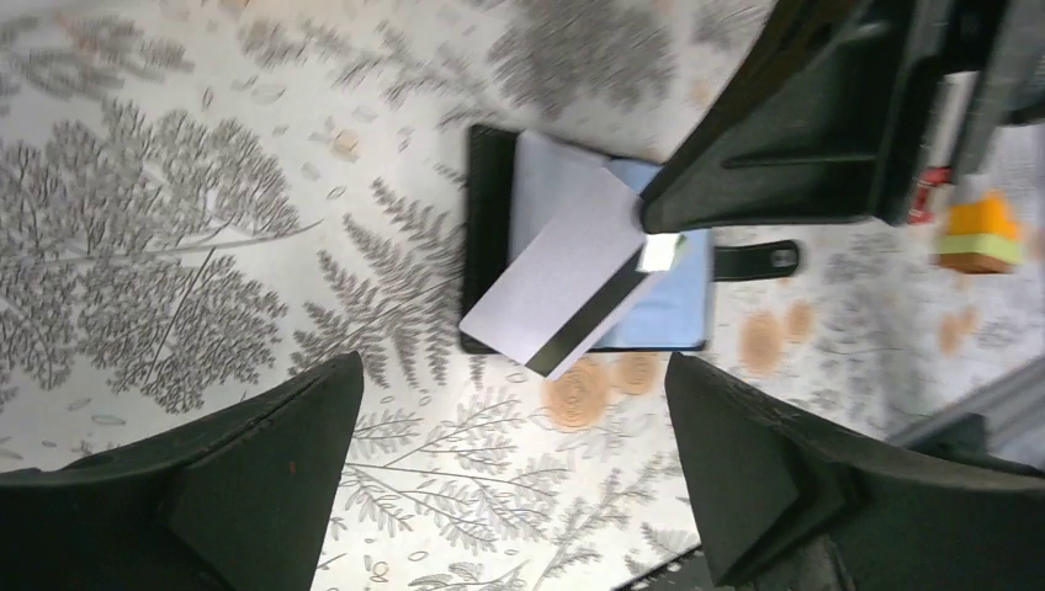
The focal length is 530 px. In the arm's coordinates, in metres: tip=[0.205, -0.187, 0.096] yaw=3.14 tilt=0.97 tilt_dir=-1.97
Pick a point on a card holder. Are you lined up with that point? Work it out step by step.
Card holder: at (759, 261)
Where the gripper would land if lowered straight down: (414, 343)
Offset right in the picture ≈ 0.200 m
Offset up in the picture ≈ 0.041 m
Picture right, in the arm's axes = (cos(yaw), sin(yaw)) = (cos(3.14), sin(3.14)) = (-1.000, 0.002)
Picture up, in the arm's axes = (-sin(yaw), cos(yaw)) = (-0.002, -1.000)
Move = offset right × picture right + offset up × picture up = 0.200 × (-1.000, 0.002) + 0.041 × (-0.002, -1.000) = (-0.200, -0.041) m
New position = tip + move = (0.205, -0.187) + (-0.200, -0.041) = (0.005, -0.228) m
Length of the move = √((-0.200)² + (-0.041)²) = 0.204 m
Lined up (within 0.02 m)? 0.204 ≥ 0.02, so no
